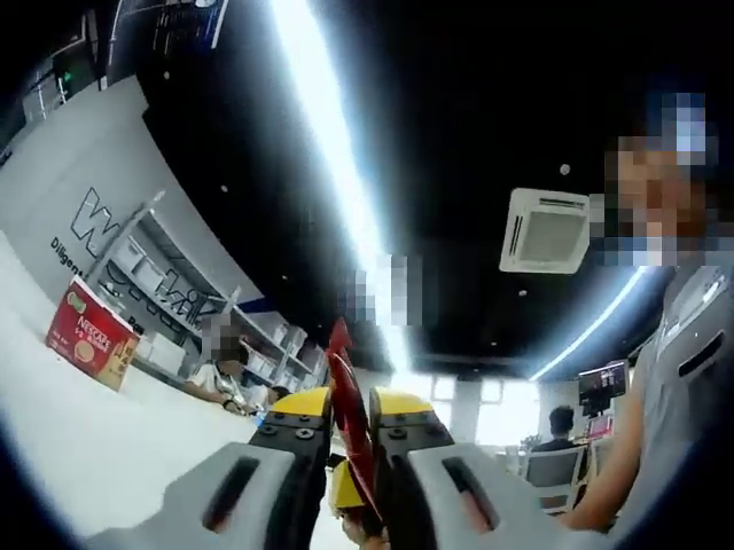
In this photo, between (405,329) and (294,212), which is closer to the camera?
(294,212)

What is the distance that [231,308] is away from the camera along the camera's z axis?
253.8 centimetres

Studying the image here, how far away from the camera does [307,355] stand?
4.605m

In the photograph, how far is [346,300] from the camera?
3.478m

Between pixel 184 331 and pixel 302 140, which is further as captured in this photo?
pixel 184 331

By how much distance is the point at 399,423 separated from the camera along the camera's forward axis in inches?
2.92

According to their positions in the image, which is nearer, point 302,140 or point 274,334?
point 302,140

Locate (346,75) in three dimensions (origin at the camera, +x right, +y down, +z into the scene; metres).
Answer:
(-0.082, -1.345, 1.179)

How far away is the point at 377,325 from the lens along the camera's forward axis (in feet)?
12.615

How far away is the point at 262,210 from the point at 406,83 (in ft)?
6.460

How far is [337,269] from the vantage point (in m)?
2.976

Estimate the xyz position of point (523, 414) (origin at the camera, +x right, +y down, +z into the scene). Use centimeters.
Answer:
(324.5, 268.2, 339.5)

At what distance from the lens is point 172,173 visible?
209.2 cm

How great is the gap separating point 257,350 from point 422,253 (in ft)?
9.548

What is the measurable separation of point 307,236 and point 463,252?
5.487 feet

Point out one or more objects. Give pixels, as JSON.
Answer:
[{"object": "white tabletop", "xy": [80, 447]}]

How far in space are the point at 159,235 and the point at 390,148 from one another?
7.662ft

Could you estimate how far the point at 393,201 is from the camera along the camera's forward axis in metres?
1.981
